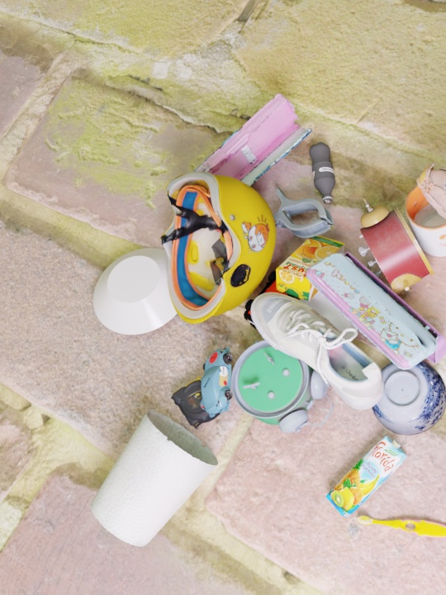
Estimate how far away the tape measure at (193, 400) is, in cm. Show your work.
Endpoints: (184, 386), (203, 423)
Real size ≈ 6.6 cm
Size in pixels = √((203 - 184)² + (423 - 386)²) = 42 px
Focal length ≈ 760 px
Distance = focal length · real size / size in pixels = 760 · 6.6 / 42 = 119.4 cm
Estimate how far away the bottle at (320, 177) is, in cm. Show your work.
Endpoints: (318, 142), (328, 204)
Real size ≈ 10.5 cm
Size in pixels = √((328 - 318)² + (204 - 142)²) = 63 px
Distance = focal length · real size / size in pixels = 760 · 10.5 / 63 = 126.7 cm
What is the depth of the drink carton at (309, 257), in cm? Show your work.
Endpoints: (322, 236), (288, 295)
Real size ≈ 10.6 cm
Size in pixels = √((322 - 288)² + (295 - 236)²) = 68 px
Distance = focal length · real size / size in pixels = 760 · 10.6 / 68 = 118.5 cm
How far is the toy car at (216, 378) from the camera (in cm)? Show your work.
Endpoints: (217, 350), (213, 418)
Real size ≈ 10.4 cm
Size in pixels = √((217 - 213)² + (418 - 350)²) = 68 px
Distance = focal length · real size / size in pixels = 760 · 10.4 / 68 = 116.2 cm
